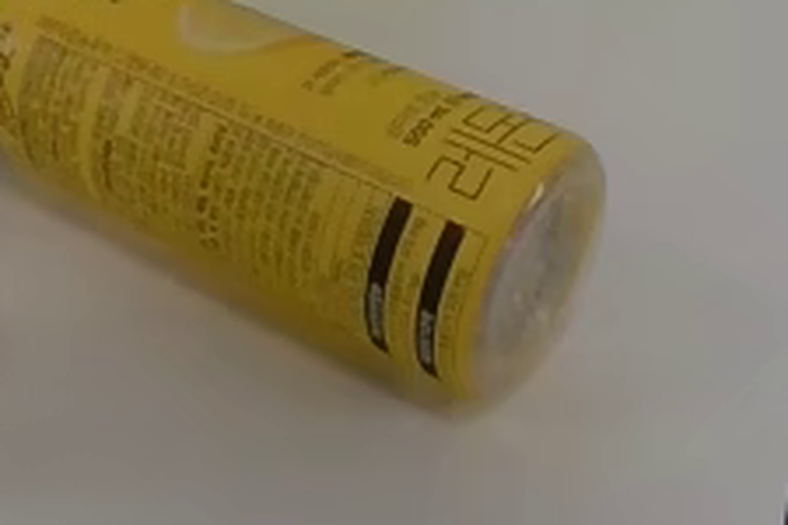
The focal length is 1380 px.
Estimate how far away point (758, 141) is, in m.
0.444
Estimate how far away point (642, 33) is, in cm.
50.7
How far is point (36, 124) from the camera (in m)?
0.358
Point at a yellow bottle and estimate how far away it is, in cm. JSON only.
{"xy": [415, 232], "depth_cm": 29.1}
